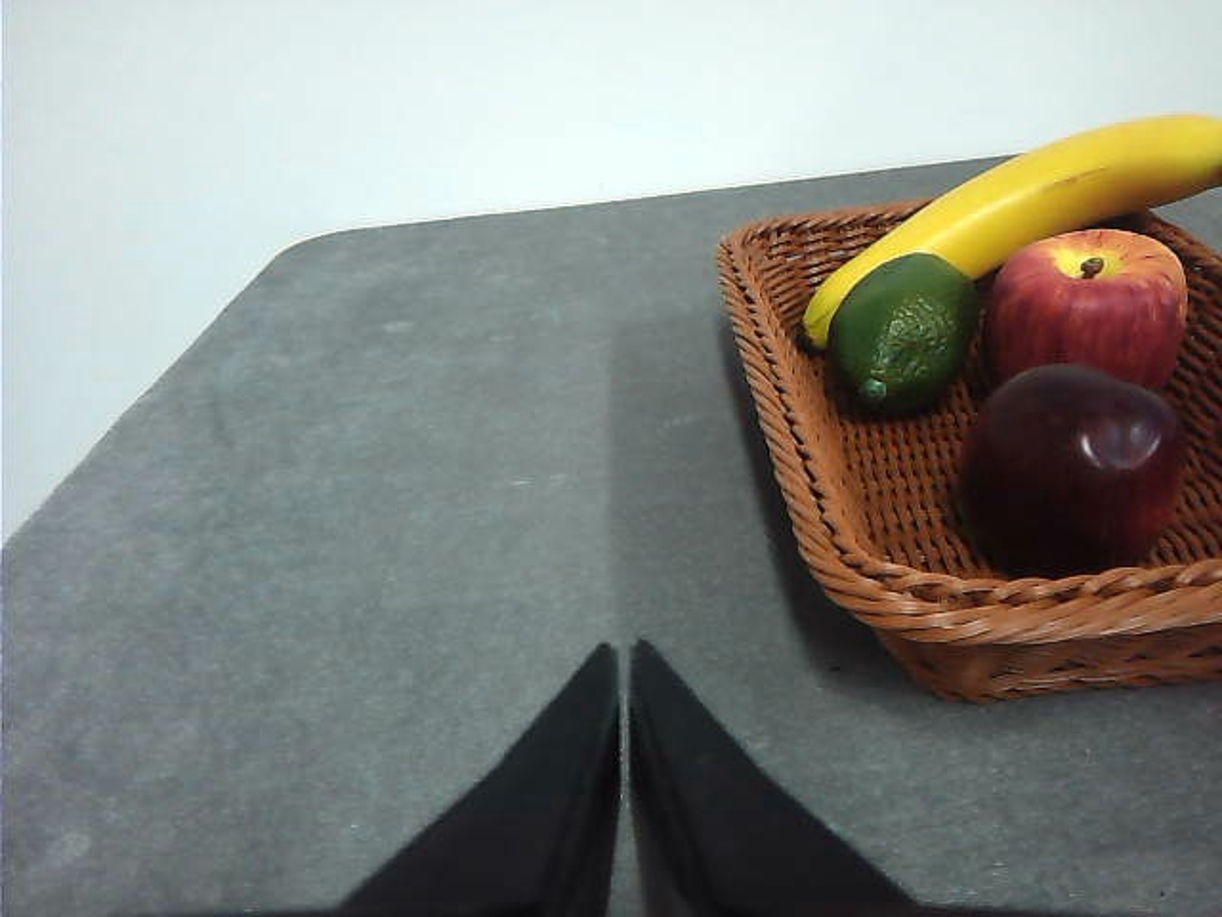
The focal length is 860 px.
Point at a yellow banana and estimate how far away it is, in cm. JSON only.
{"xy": [1033, 203], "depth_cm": 38.0}
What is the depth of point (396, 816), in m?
0.242
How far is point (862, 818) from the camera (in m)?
0.227
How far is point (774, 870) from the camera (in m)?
0.071
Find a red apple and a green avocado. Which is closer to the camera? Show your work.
Red apple: pixel (1085, 308), depth ≈ 30.4 cm
Green avocado: pixel (900, 327), depth ≈ 33.8 cm
Comparison: 30.4 < 33.8
Closer to the camera: red apple
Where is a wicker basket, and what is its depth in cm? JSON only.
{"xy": [820, 476], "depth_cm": 25.3}
